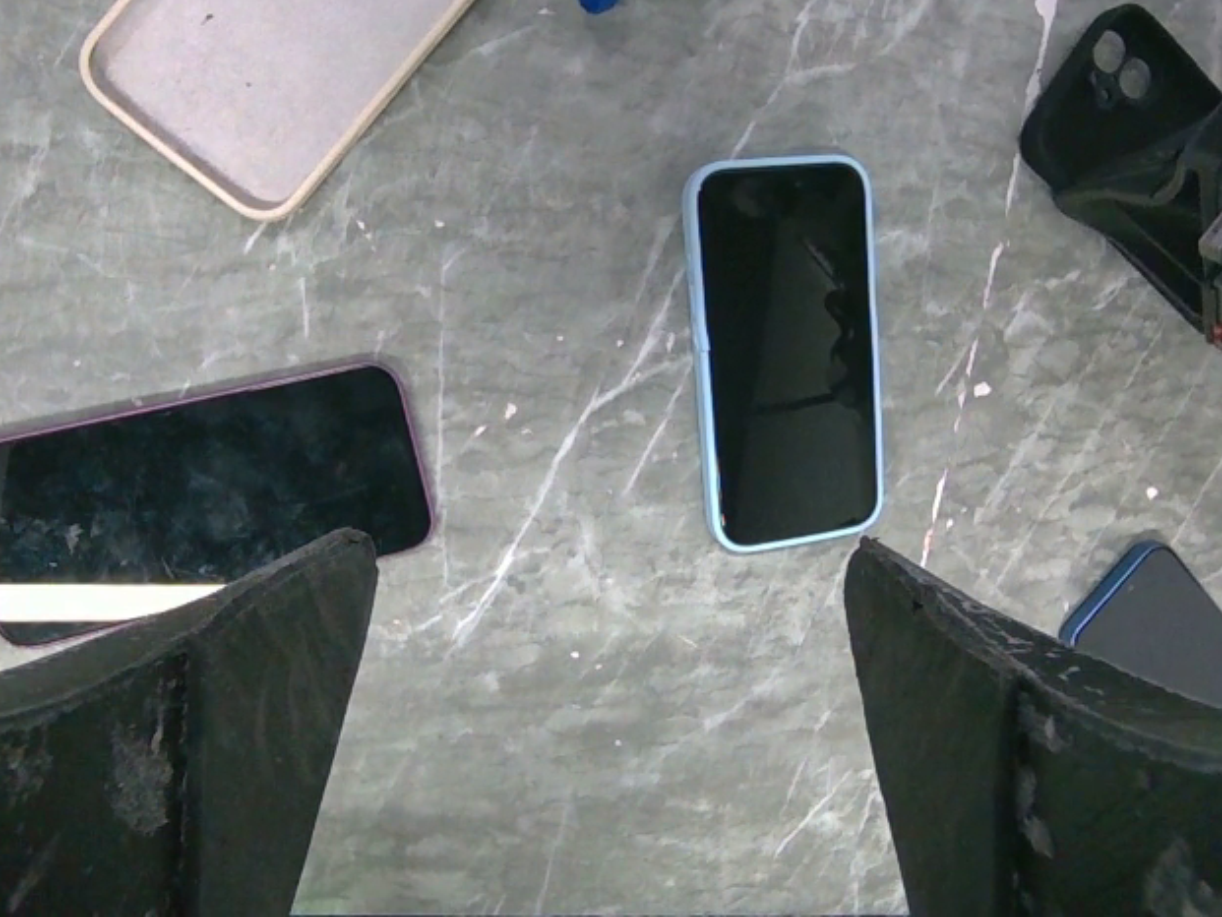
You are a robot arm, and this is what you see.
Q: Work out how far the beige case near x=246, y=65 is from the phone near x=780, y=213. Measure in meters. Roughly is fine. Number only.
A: 0.19
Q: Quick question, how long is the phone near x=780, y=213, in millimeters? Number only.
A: 151
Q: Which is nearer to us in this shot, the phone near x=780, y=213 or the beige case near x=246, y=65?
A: beige case
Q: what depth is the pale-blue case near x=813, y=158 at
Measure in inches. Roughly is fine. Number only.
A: 13
